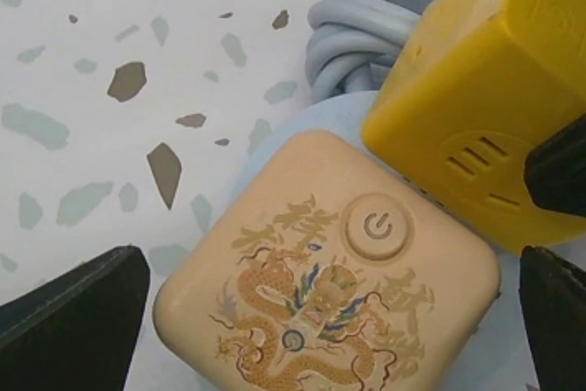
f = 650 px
For the yellow cube at (567,9) to be kept by the crop, which half of the frame should be trimmed off, left or right?
Answer:
Left
At a constant speed, which of the light blue round socket at (494,355) or the yellow cube at (567,9) would the camera reach sooner if heading straight for it?
Answer:
The yellow cube
To close up the packing gap between the gripper and the yellow cube at (567,9), which direction should the yellow cube at (567,9) be pushed, as seen from the camera, left or right?
Answer:
Left
From the camera's view, to sweep the light blue round socket at (494,355) away from the gripper, do you sweep to the right?
Answer:
Yes
Would it be correct to say the yellow cube at (567,9) sits farther from the lens than the light blue round socket at (494,355)?
Answer:
No
